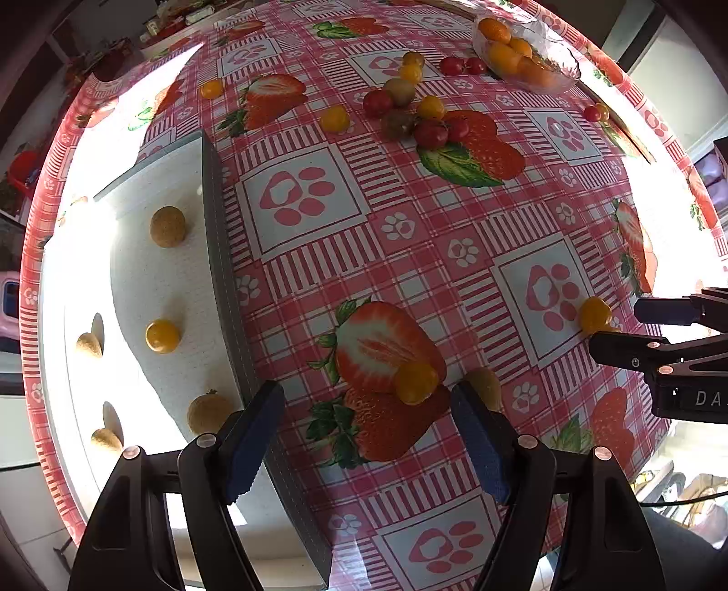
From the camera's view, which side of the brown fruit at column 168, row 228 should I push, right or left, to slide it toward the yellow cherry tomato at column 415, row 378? Left.
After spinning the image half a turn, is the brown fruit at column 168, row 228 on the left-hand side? No.
